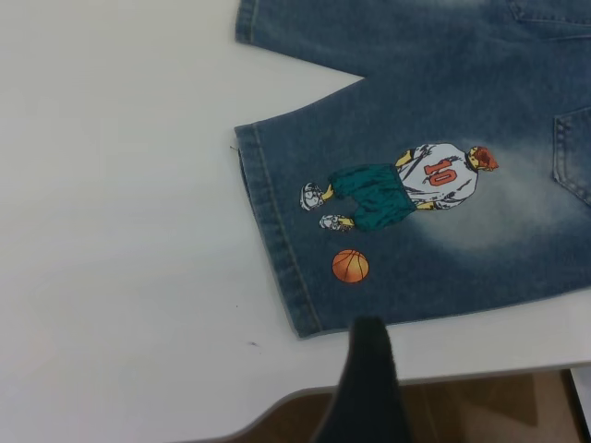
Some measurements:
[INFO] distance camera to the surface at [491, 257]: 0.435m.
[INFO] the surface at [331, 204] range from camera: 0.448m.
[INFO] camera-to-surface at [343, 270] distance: 0.422m.
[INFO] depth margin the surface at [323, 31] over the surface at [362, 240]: 0.085m.
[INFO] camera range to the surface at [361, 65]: 0.503m.
